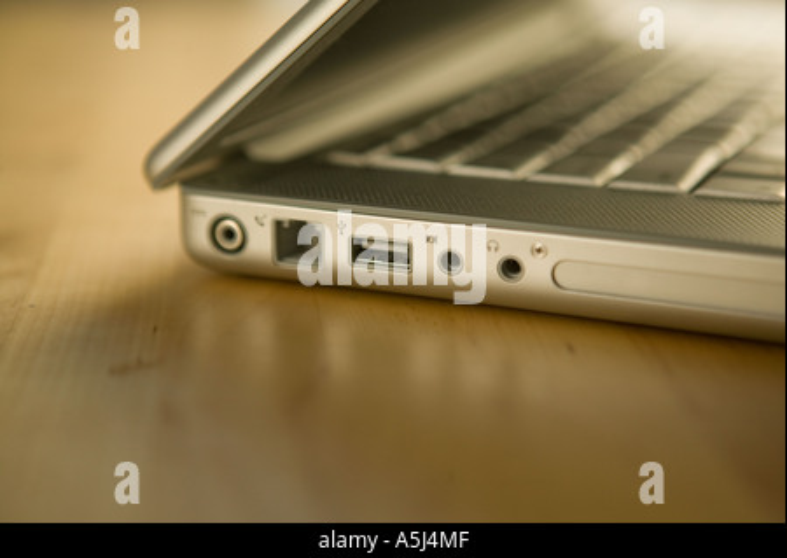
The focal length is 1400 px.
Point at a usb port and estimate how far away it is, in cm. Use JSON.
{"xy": [382, 254], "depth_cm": 29.8}
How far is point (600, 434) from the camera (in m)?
0.250
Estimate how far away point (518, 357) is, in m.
0.277
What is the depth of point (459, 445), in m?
0.246
